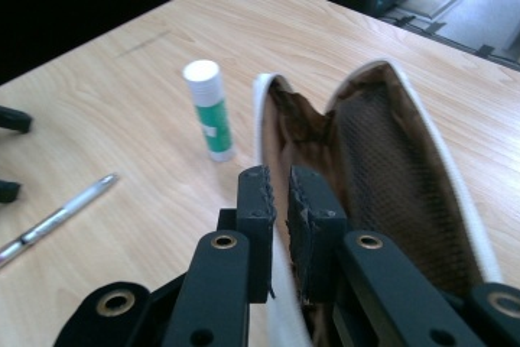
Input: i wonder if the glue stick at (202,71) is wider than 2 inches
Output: Nope
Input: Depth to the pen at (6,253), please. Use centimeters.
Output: Roughly 25.8 centimeters
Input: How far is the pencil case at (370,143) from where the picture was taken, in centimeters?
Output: Roughly 20.3 centimeters
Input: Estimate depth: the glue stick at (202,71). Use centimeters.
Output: Roughly 23.1 centimeters
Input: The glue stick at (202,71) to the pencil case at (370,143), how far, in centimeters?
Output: Roughly 12.9 centimeters
